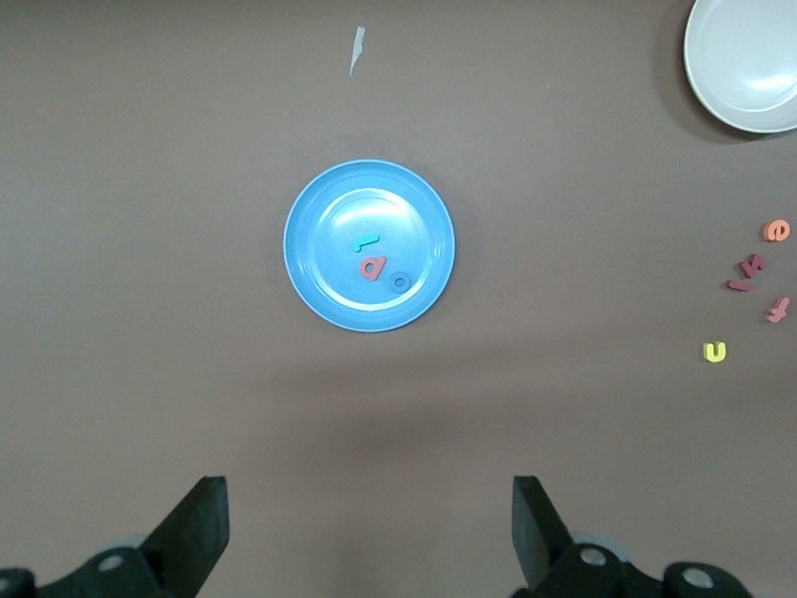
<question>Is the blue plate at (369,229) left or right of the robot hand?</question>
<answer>left</answer>
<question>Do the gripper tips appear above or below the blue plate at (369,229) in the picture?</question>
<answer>below</answer>
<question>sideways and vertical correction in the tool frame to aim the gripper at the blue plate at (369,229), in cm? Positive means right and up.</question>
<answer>[-3.0, 11.4]</answer>
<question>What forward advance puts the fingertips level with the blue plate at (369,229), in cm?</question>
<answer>42.0</answer>
